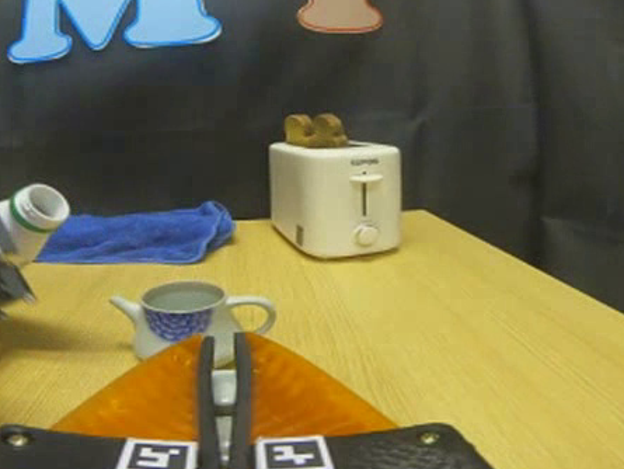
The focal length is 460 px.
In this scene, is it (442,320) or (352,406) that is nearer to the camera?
(352,406)

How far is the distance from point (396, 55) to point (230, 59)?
0.938 ft

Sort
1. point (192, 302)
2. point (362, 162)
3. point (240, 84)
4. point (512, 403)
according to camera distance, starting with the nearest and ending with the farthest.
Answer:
point (512, 403) → point (192, 302) → point (362, 162) → point (240, 84)

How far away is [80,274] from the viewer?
471 millimetres

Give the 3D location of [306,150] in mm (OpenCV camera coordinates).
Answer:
(-5, -115, 539)

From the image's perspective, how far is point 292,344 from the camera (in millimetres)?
339

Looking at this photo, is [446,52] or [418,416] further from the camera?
[446,52]

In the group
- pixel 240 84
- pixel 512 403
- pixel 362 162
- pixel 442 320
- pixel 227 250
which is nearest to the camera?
pixel 512 403

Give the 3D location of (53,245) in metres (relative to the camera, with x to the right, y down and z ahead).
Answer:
(-0.334, 0.024, 0.514)

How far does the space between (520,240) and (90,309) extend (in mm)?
629

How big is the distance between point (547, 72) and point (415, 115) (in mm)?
253

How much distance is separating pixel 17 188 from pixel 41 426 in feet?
1.928

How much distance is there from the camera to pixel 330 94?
0.700 metres

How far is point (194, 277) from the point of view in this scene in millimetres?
488

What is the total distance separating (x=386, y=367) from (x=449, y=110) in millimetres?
562

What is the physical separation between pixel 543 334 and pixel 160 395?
32.3cm

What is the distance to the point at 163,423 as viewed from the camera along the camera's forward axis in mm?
88

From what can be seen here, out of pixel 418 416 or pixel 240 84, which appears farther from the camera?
pixel 240 84

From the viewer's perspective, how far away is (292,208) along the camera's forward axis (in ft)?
1.922

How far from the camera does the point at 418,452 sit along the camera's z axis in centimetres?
7.5

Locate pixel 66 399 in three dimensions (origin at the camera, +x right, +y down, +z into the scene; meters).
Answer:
(-0.151, 0.131, 0.245)

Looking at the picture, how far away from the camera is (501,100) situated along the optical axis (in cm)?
65.7

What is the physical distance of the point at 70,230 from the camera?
53.6 centimetres
